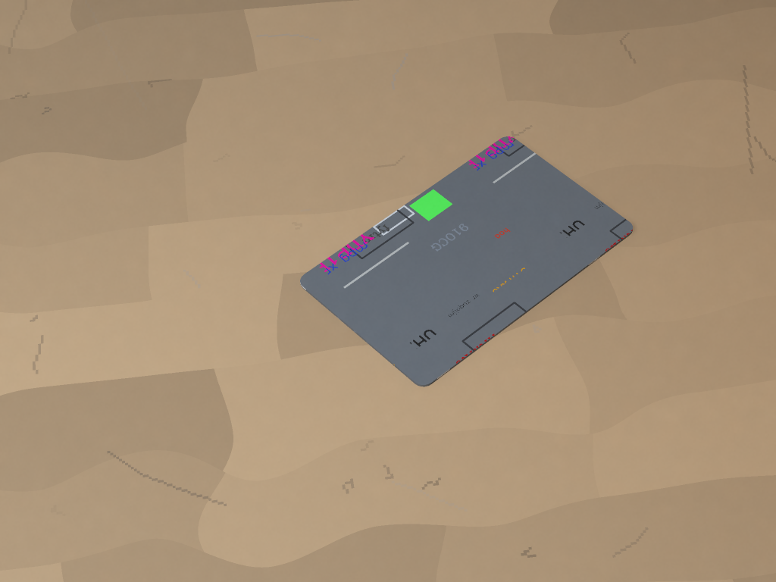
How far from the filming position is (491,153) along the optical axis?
563mm

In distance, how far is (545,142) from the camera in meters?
0.567

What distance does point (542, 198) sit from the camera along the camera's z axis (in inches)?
21.69

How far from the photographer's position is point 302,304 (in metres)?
0.528

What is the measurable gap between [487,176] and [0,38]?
17.1 cm

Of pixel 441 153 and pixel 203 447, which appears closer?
pixel 203 447

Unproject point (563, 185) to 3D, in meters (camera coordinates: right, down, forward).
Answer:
(0.053, -0.032, 0.554)

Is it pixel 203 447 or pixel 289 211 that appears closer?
pixel 203 447

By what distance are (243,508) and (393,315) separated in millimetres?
75

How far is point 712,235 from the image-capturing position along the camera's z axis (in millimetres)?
541

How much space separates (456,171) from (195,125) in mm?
84

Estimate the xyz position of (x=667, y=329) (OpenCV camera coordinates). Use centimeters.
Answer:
(7.8, 1.1, 51.8)

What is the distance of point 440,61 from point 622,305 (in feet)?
0.374

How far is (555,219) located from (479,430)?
3.12 inches

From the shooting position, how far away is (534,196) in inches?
21.71

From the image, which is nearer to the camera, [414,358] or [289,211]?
[414,358]

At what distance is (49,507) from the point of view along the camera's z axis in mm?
486

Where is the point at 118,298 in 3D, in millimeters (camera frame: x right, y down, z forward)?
(-77, 2, 531)

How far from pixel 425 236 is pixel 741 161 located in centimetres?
10.0

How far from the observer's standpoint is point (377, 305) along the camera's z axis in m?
0.526

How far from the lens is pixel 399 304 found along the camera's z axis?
52.6cm
